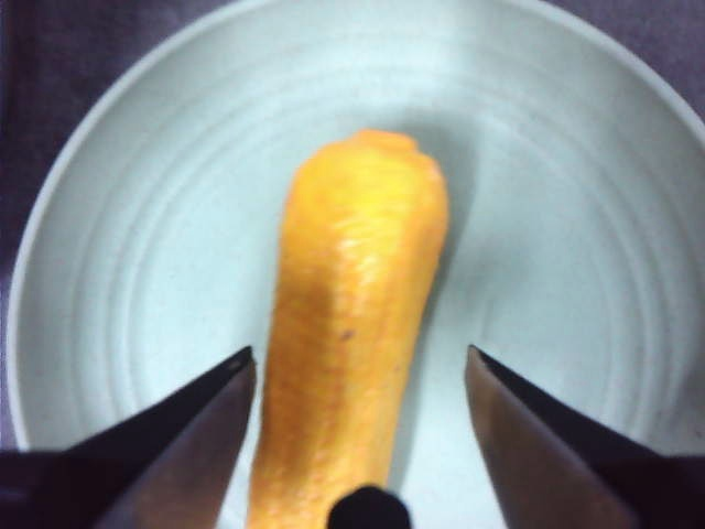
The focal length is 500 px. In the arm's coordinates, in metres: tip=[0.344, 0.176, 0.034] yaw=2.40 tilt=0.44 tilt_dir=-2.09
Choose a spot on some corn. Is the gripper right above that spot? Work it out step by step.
Corn: at (354, 331)
Going straight down, the gripper lands at: (360, 359)
Gap right in the picture ~ 0.000 m
Gap up in the picture ~ 0.008 m
Picture right, in the arm's axes = (cos(yaw), sin(yaw)) = (cos(2.40), sin(2.40)) = (-0.737, 0.675)
Picture up, in the arm's axes = (-sin(yaw), cos(yaw)) = (-0.675, -0.737)
Move = gap right * picture right + gap up * picture up = 0.000 * (-0.737, 0.675) + 0.008 * (-0.675, -0.737) = (-0.005, -0.006) m
Goal = tip + move = (0.344, 0.176) + (-0.005, -0.006) = (0.339, 0.170) m
Distance to move = sqrt((-0.005)**2 + (-0.006)**2) = 0.008 m
Lined up (within 0.02 m)? 0.008 < 0.02, so yes
